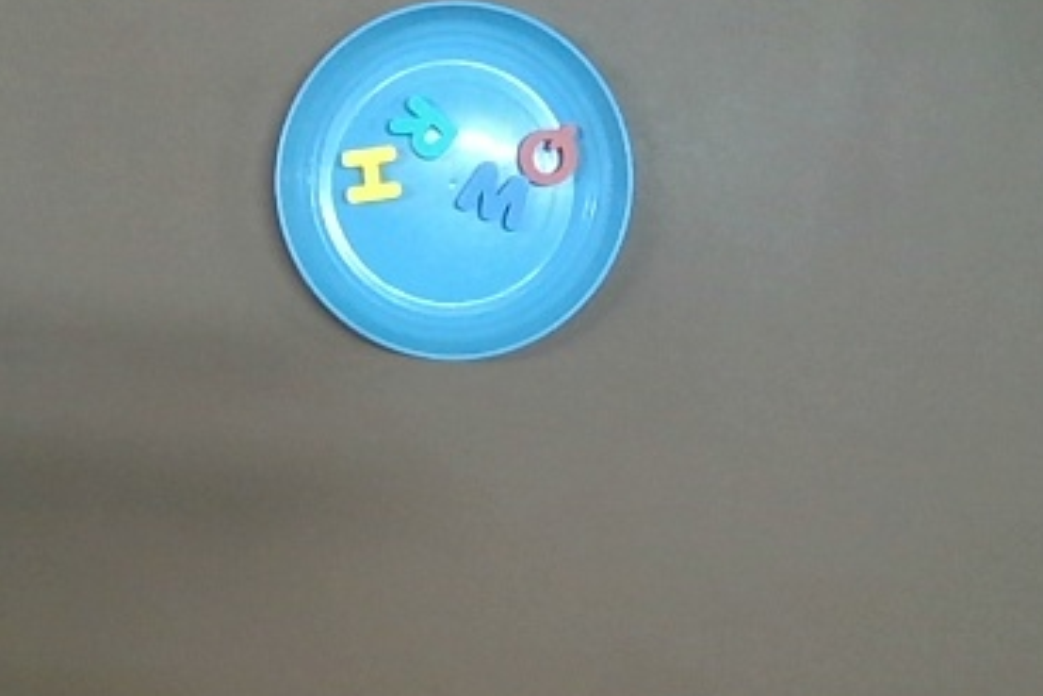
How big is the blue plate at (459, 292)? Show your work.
Real size ≈ 20.1 cm
Opposite edges: (272, 181), (634, 181)
Size in the image = 634 - 272 = 362 px
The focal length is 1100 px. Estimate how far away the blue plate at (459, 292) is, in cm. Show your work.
Depth = focal length × real size / size in the image = 1100 × 20.1 / 362 = 61.1 cm
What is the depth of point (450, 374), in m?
0.640
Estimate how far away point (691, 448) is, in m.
0.644
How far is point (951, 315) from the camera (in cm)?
63.5
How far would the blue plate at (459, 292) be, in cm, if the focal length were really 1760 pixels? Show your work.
Depth = focal length × real size / size in the image = 1760 × 20.1 / 362 = 97.7 cm
